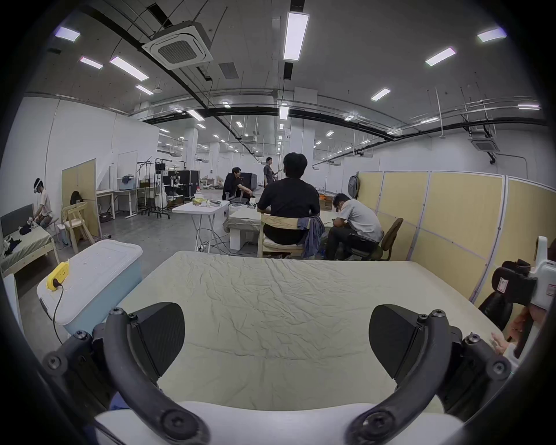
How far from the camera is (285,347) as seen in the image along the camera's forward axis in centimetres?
45.6

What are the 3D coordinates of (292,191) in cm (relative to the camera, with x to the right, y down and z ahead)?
(11.7, -25.8, 131.7)

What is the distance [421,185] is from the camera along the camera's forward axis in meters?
1.427

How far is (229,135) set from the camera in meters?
7.020

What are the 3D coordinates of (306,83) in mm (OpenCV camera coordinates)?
(1137, -5699, 5038)

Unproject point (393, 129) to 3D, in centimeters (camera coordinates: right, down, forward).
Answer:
(578.2, -466.9, 602.8)

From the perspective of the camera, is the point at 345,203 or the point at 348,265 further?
the point at 345,203

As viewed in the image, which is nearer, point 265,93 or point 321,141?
point 265,93

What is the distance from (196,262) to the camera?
0.921m

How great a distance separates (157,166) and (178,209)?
5008 millimetres

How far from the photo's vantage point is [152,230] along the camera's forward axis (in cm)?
264.1

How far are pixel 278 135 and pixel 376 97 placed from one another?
4.820 m

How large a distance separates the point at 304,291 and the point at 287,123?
759.3 centimetres

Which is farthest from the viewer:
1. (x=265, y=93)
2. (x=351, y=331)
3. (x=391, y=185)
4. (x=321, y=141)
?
(x=321, y=141)

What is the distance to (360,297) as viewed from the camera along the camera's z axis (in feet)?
2.387

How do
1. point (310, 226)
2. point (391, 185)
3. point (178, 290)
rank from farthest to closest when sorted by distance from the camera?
point (391, 185)
point (310, 226)
point (178, 290)

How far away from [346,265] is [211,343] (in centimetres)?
95.0

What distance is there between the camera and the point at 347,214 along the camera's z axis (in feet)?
5.740

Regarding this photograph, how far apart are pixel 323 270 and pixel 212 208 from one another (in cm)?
110.2

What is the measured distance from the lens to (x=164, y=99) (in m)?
4.784

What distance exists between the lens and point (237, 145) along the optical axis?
7213 millimetres

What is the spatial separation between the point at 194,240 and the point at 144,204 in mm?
3277

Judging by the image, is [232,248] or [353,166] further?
[353,166]
